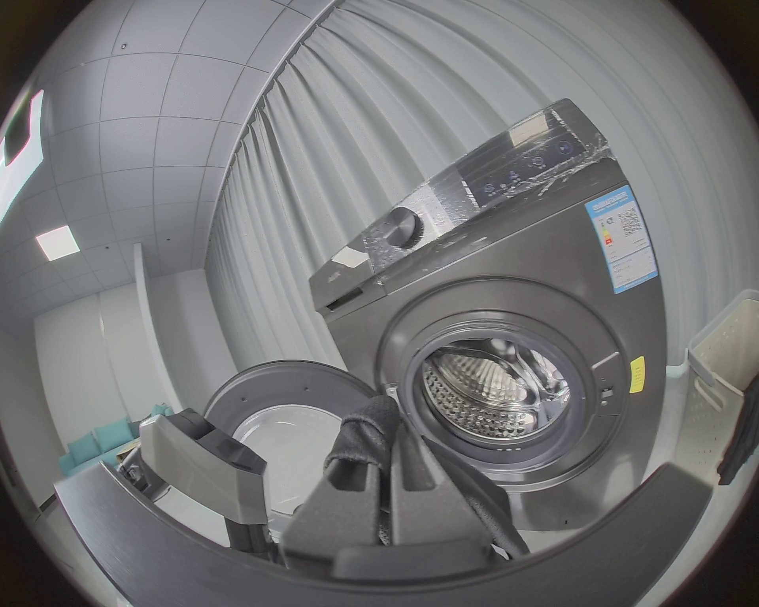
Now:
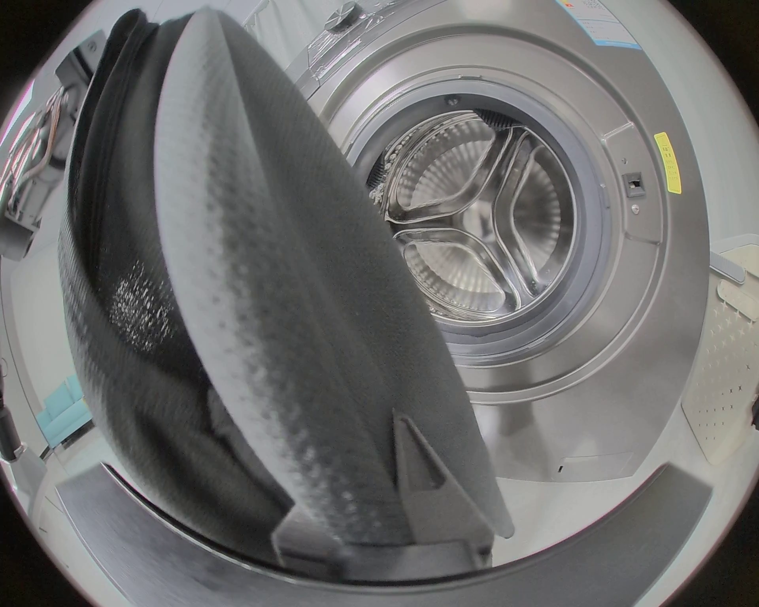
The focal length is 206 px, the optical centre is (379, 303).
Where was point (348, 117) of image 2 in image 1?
[414, 325]
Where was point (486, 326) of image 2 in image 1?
[511, 444]
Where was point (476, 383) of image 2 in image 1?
[505, 481]
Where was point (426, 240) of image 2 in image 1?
[461, 354]
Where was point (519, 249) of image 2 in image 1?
[536, 362]
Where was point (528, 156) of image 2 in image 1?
hidden
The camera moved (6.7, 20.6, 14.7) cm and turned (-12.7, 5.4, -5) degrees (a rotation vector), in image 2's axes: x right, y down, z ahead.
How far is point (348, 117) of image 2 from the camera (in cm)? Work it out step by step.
In image 1: (414, 325)
Lens distortion: too large to triangulate
Estimated depth ≈ 21.0 cm
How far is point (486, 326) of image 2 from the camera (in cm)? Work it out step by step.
In image 1: (511, 444)
Lens distortion: too large to triangulate
Estimated depth ≈ 28.1 cm
